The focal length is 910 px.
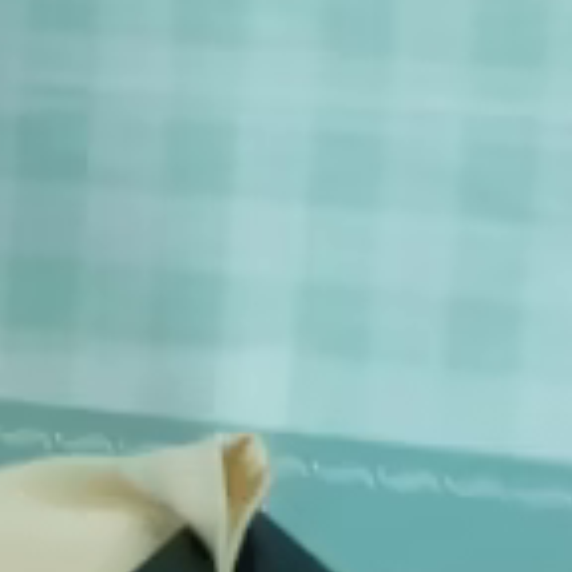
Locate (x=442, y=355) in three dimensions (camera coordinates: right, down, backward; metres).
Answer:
(0.087, 0.039, -0.511)

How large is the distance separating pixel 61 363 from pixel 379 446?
185 millimetres

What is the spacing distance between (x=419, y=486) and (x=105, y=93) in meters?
0.282

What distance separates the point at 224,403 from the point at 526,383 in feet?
0.548

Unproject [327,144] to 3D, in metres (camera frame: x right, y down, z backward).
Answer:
(0.023, -0.078, -0.518)

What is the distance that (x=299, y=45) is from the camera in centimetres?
52.2

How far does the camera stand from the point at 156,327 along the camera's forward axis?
0.509 meters

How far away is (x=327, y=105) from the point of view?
520mm

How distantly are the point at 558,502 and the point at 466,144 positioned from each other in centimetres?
20.4

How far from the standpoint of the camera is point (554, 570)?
503mm

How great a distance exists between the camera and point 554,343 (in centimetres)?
51.2

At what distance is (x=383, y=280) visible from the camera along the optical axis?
0.513m

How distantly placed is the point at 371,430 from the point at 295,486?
0.052 metres

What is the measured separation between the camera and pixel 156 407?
50.7cm

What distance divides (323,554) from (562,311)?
18.8 centimetres

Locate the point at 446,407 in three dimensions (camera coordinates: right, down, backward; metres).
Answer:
(0.089, 0.067, -0.509)

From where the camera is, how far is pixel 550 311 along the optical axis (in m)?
0.513

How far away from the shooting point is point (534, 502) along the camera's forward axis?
50.6 cm
